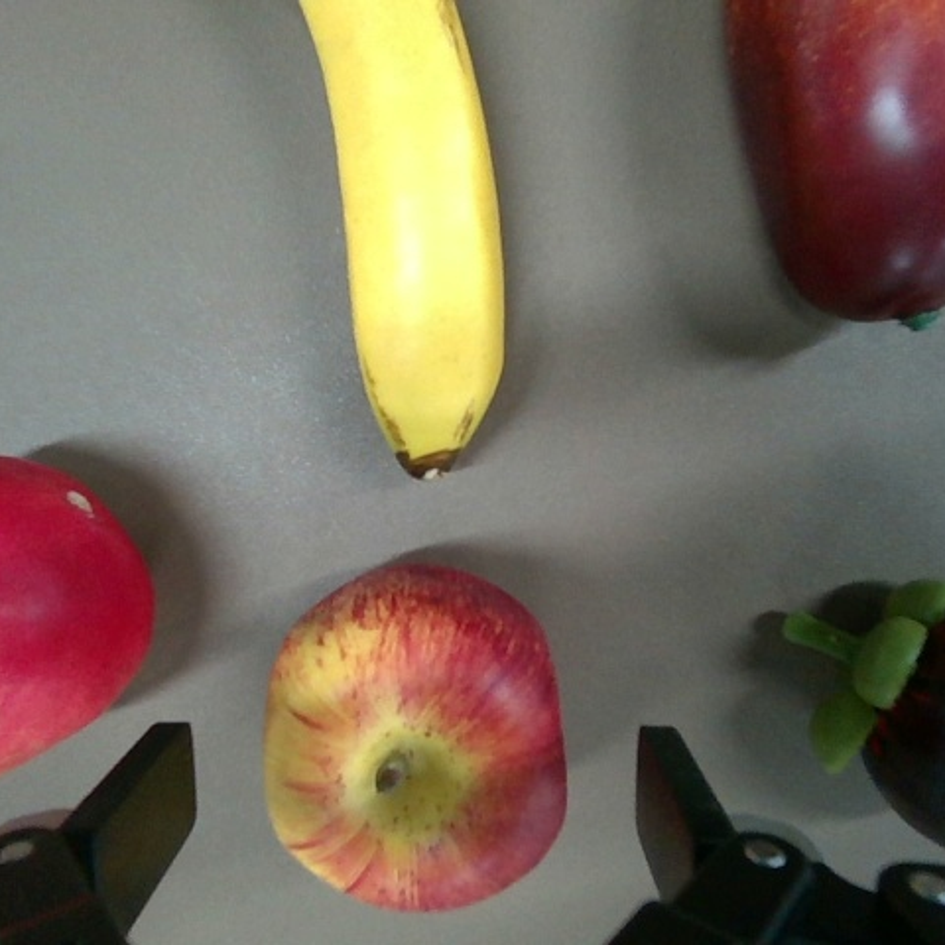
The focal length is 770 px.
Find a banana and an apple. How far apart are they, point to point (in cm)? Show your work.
Banana: at (398, 69), depth ≈ 16.0 cm
Apple: at (414, 758), depth ≈ 15.6 cm
Offset across the image ≈ 14.4 cm
Depth offset = 16.0 − 15.6 = 0.4 cm
Total distance = √(offset across the image² + depth offset²) = √(14.4² + 0.4²) = 14.4 cm
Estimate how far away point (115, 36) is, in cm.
19.7
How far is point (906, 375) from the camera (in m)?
0.200
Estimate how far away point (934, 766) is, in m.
0.165
